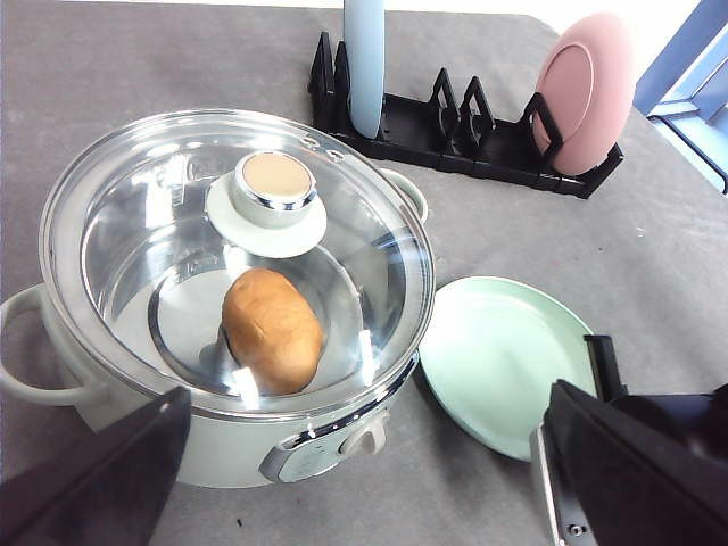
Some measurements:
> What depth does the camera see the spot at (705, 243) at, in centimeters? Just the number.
78.1
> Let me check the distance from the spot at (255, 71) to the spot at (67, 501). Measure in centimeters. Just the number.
67.9
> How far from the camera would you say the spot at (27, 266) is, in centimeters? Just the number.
42.1
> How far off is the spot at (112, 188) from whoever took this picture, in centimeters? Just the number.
34.0
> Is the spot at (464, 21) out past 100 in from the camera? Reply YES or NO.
NO
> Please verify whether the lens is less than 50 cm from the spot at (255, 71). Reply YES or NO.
NO
